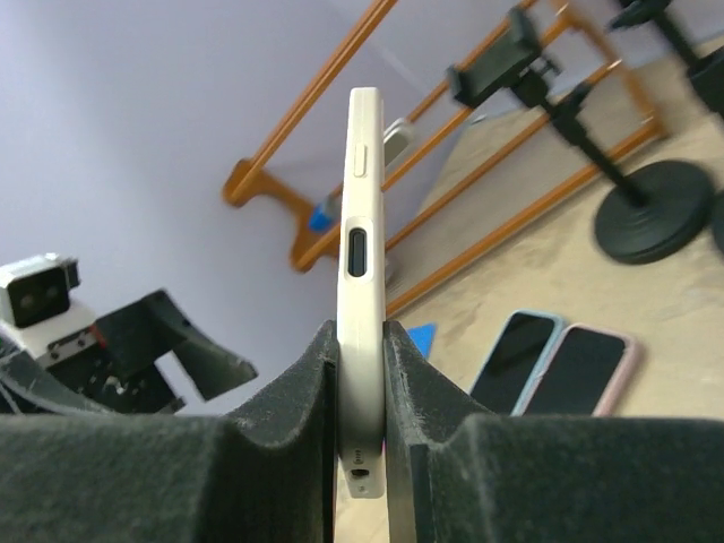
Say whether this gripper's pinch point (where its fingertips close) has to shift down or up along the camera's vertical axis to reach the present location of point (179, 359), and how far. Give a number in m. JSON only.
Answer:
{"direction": "down", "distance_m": 0.054}

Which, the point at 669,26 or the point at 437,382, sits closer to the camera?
the point at 437,382

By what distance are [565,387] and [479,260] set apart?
0.873 feet

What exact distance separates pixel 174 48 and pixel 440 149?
478mm

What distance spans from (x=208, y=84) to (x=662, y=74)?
24.85 inches

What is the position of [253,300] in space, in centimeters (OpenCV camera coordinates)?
(-17.9, 4.8, 81.8)

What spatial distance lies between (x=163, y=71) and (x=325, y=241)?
363 mm

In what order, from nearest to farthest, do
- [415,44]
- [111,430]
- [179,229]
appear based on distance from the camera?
[111,430], [179,229], [415,44]

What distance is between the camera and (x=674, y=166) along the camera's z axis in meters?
0.444

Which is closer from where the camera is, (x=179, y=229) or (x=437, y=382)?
(x=437, y=382)

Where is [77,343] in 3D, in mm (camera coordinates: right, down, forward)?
(-212, 54, 365)

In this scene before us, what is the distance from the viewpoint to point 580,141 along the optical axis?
1.348 feet

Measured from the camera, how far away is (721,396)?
1.071ft

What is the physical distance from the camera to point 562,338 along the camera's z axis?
1.473ft

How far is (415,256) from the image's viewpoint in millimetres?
785

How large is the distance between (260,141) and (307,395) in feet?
2.559

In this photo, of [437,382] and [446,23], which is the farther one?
[446,23]

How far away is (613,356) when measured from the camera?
39.4 centimetres

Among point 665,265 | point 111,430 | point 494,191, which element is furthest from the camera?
point 494,191

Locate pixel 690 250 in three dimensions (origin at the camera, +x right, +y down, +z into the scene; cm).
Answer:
(27.6, -1.8, 40.6)

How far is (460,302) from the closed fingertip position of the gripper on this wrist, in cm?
50.6

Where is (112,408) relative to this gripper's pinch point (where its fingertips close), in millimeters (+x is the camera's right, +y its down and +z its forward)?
(-185, 84, 213)

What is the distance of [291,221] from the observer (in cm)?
83.9

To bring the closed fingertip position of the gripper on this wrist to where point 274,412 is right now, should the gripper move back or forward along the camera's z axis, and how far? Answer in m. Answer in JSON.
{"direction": "back", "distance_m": 0.070}

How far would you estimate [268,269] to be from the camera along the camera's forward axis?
826 millimetres

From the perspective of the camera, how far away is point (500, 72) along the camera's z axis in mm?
363

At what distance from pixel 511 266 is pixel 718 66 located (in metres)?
0.327
